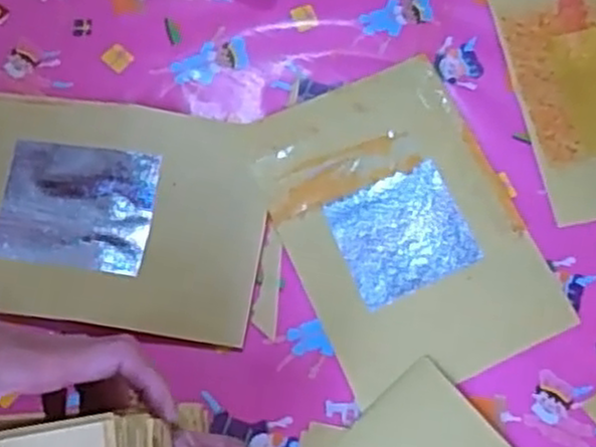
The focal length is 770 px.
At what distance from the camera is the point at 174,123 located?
556 mm

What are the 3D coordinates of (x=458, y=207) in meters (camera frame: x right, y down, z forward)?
(0.116, -0.012, 0.550)

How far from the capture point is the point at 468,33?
586 millimetres

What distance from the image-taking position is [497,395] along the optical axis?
0.513 metres

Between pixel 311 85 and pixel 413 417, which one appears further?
pixel 311 85

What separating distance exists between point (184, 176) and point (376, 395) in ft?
0.663

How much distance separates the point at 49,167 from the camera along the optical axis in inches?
21.80

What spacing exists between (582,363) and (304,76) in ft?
0.930

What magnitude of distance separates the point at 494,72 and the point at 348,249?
182 millimetres

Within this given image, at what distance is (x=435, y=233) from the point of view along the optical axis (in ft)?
1.784

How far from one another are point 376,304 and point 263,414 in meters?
0.105

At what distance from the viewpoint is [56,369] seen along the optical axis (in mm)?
358

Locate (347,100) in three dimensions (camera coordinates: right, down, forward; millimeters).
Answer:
(37, -92, 571)

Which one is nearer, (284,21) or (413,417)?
(413,417)

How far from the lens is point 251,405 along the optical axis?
51.0 cm

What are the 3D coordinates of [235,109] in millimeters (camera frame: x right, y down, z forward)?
(-47, -85, 572)

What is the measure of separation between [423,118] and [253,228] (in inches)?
5.94

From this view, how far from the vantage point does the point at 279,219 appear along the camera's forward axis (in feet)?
1.791

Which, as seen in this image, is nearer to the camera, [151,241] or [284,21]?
[151,241]

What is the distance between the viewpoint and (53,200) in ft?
1.795
